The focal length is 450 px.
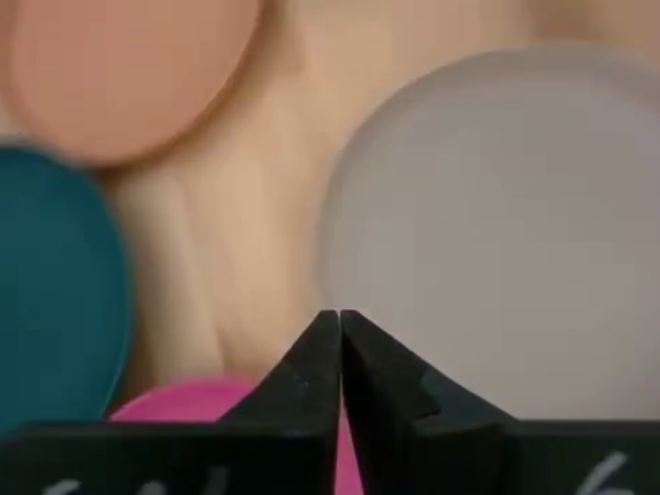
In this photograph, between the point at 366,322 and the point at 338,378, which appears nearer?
the point at 338,378

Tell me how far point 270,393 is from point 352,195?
17.7cm

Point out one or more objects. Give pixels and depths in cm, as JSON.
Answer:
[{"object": "magenta plate", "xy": [194, 404], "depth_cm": 22.5}]

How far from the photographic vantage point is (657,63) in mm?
217

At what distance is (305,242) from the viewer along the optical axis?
0.772 feet

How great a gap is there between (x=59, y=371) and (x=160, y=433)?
0.256 meters

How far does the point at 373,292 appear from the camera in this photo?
0.227 metres

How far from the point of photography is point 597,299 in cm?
21.1

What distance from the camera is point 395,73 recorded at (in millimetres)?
237

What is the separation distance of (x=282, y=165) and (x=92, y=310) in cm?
13.5

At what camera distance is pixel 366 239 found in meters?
0.230

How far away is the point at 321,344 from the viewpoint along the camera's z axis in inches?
3.31

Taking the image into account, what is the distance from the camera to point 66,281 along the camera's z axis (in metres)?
0.248

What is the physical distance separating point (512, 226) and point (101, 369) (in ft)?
0.752

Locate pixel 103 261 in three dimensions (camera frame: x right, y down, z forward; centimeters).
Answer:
(-12.9, 0.8, 24.5)

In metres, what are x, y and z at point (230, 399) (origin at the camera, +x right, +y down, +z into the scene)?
(-0.051, 0.077, 0.223)

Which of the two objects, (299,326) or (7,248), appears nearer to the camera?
(299,326)

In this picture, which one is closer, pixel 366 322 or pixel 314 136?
pixel 366 322
